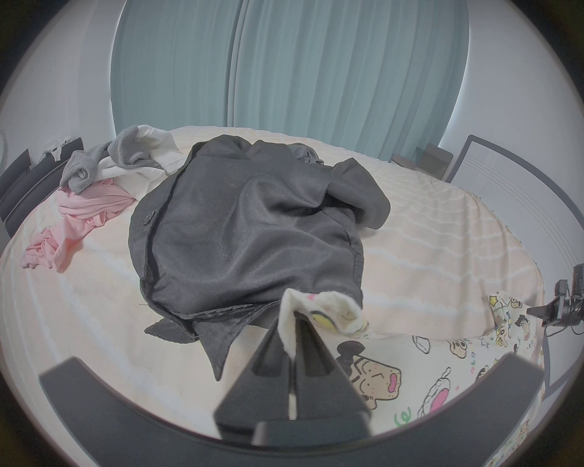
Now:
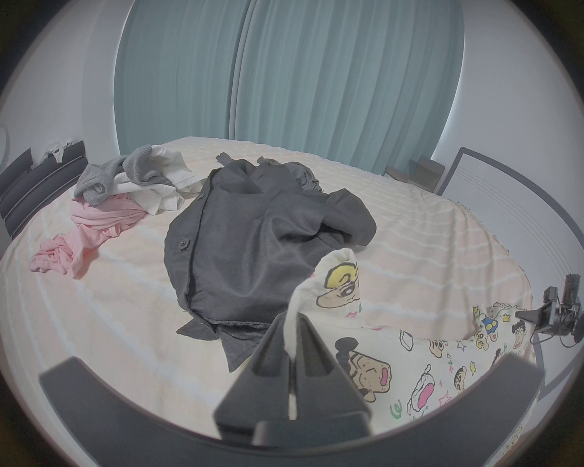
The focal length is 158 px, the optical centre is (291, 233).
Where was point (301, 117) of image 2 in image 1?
[303, 104]
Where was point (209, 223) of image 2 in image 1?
[183, 192]
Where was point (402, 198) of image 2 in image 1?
[411, 185]
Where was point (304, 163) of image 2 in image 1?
[306, 144]
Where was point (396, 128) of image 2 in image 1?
[402, 115]
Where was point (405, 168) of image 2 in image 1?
[412, 156]
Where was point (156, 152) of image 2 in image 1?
[142, 132]
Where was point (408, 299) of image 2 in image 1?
[428, 291]
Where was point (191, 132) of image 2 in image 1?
[190, 123]
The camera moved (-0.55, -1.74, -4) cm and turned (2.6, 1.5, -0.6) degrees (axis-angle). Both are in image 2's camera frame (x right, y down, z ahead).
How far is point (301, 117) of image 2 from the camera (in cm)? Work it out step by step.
In image 1: (303, 104)
Lens distortion: too large to triangulate
Depth ≈ 102.1 cm
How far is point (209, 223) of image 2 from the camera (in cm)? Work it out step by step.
In image 1: (183, 192)
Lens distortion: too large to triangulate
Depth ≈ 14.3 cm
